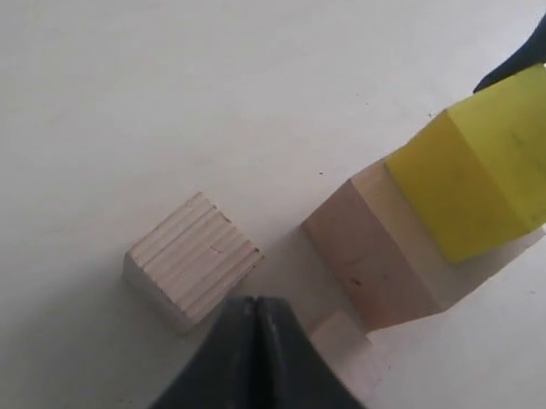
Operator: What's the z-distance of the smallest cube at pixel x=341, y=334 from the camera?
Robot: 28.9 centimetres.
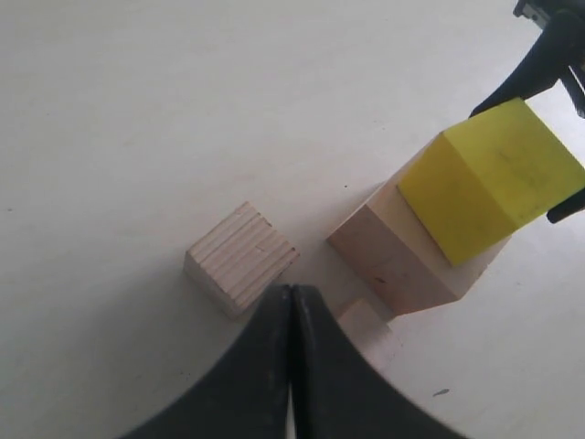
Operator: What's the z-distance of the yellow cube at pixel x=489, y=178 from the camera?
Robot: 21.9 centimetres.
